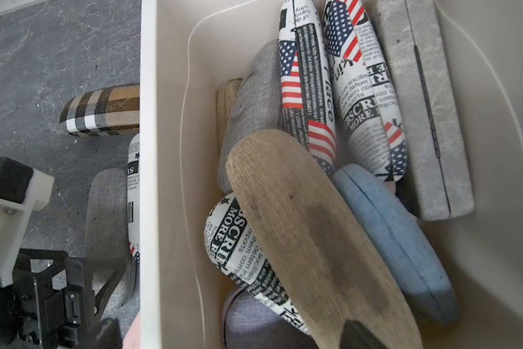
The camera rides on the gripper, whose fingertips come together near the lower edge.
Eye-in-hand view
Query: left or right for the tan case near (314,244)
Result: Should be right.
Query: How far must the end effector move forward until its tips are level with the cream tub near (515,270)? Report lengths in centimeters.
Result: I'd say 6.1 centimeters.
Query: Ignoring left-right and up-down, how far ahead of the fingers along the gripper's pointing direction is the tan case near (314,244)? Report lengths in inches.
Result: I'd say 2.1 inches.
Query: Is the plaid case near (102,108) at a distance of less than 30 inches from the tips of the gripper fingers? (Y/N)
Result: Y
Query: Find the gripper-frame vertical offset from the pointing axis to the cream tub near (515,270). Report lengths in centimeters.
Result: Move 3.2 centimeters down.
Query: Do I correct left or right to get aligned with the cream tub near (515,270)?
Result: Right, no doubt.
